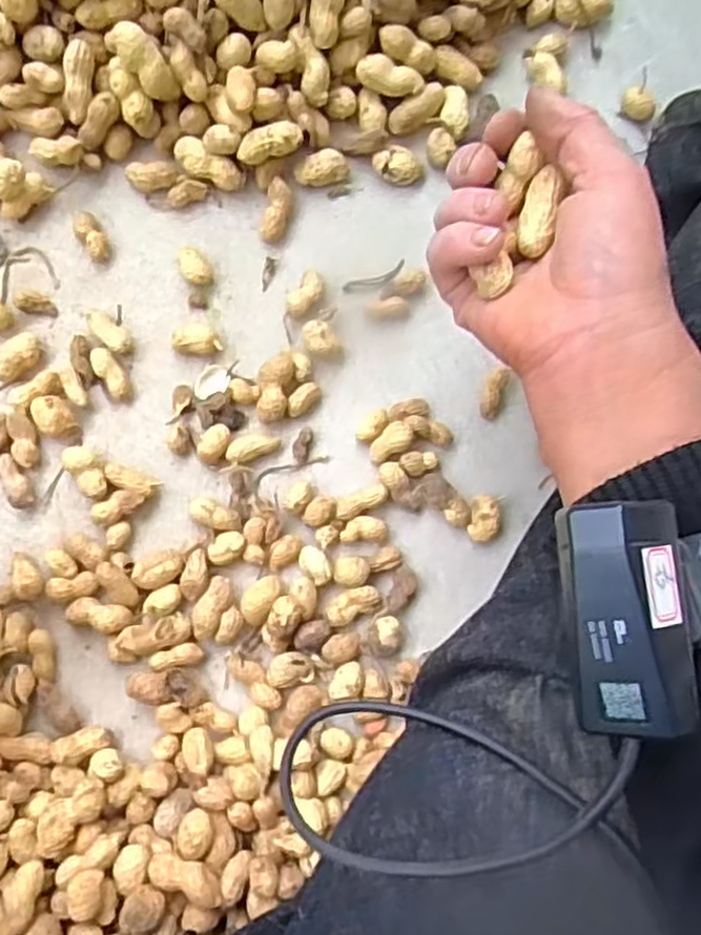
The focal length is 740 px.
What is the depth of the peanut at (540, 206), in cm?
29.8
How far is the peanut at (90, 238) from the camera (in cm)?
39.4
